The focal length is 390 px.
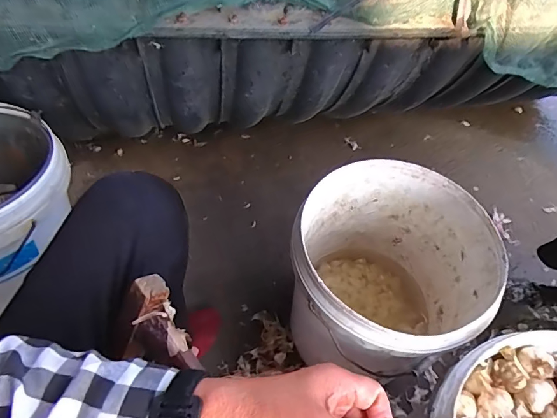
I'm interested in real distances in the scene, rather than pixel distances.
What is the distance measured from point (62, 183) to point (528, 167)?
1213mm

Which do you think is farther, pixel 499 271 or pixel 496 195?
pixel 496 195

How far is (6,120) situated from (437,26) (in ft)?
2.50

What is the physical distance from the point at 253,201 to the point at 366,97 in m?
0.38

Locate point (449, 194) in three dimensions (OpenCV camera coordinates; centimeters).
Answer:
(28.6, -2.4, 64.3)

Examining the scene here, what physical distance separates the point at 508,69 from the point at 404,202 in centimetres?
32.1

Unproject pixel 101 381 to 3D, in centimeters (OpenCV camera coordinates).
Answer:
(-12.8, 12.5, 28.3)

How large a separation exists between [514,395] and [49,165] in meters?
0.73

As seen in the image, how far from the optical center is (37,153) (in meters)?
0.71

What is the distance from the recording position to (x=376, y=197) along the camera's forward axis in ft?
2.35

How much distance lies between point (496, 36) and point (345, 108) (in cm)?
35.9

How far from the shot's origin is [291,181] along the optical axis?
3.422ft

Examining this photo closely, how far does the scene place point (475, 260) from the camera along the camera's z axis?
62.7 cm

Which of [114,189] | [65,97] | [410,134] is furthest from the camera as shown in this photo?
[410,134]

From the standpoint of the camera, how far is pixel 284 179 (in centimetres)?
105.3

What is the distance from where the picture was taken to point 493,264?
57.5cm

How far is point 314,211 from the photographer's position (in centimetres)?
66.4

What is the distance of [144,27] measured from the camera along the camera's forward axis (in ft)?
1.87

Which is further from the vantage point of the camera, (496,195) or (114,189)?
(496,195)

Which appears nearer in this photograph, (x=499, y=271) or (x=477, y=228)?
(x=499, y=271)

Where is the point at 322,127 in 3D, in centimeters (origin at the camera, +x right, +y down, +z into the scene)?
(13.7, -25.0, 119.5)

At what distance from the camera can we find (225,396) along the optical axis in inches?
10.79

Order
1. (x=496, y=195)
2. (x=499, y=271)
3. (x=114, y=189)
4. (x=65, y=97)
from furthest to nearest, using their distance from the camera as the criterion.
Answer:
(x=496, y=195) → (x=65, y=97) → (x=499, y=271) → (x=114, y=189)
